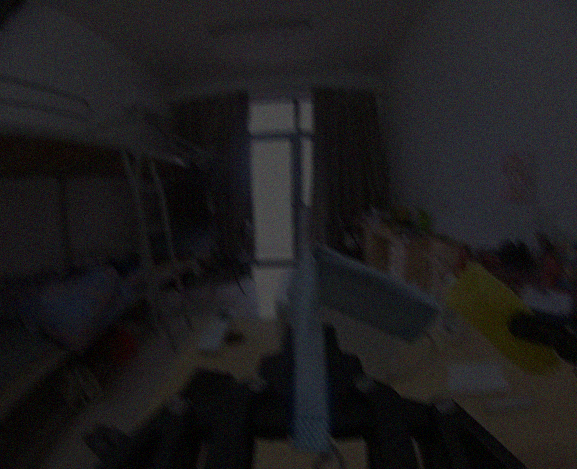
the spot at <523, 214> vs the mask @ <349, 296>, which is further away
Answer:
the spot at <523, 214>
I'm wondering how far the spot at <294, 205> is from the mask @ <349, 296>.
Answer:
369 cm
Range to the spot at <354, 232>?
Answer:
341 cm
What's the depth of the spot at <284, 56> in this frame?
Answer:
298 cm
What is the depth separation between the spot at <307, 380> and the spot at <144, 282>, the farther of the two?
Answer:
158 cm
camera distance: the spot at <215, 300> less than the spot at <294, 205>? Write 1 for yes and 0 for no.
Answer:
1
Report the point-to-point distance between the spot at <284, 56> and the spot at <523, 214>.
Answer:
334 cm
